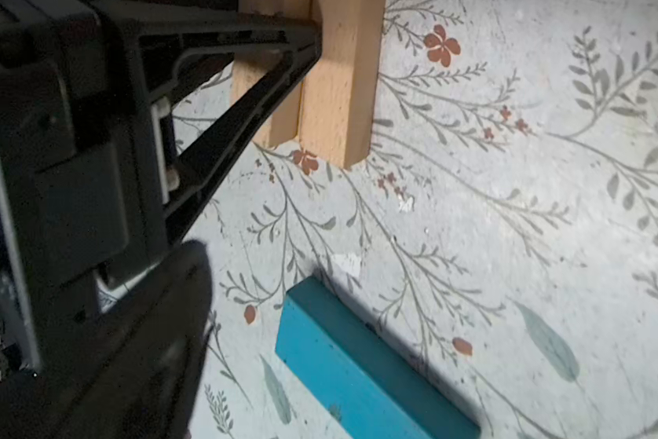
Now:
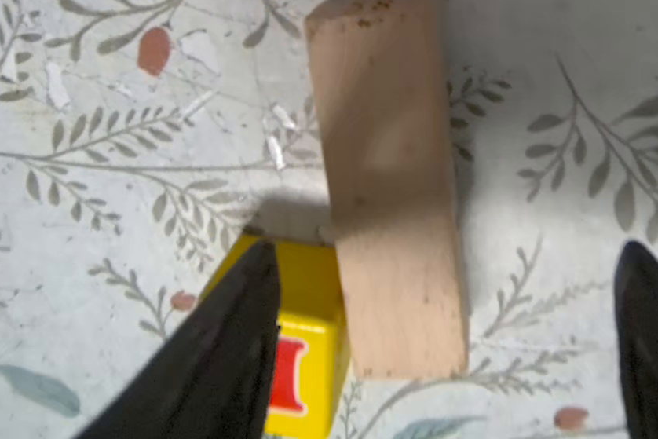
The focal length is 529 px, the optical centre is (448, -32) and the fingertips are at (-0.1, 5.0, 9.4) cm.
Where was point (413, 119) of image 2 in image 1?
out of view
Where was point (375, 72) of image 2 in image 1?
out of view
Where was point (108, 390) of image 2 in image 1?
[610, 377]
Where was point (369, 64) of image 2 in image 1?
out of view
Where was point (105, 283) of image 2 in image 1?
[644, 292]
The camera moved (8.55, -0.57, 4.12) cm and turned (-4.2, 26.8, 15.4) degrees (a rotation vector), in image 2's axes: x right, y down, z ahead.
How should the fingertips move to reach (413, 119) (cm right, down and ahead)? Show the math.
In image 1: out of view, so can't triangulate
Depth ≈ 10.0 cm
Right of the camera ≈ -0.7 cm
Down from the camera ≈ 2.7 cm
From the fingertips = (right, down, depth) - fingertips = (-0.7, 2.7, 10.0) - (-0.1, 5.0, 9.4) = (-0.6, -2.3, 0.6) cm
Between the fingers? no
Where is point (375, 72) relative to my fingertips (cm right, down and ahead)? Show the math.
In image 1: out of view, so can't triangulate
Depth ≈ 9.9 cm
Right of the camera ≈ -1.4 cm
Down from the camera ≈ 1.8 cm
From the fingertips = (right, down, depth) - fingertips = (-1.4, 1.8, 9.9) - (-0.1, 5.0, 9.4) = (-1.3, -3.2, 0.5) cm
Between the fingers? no
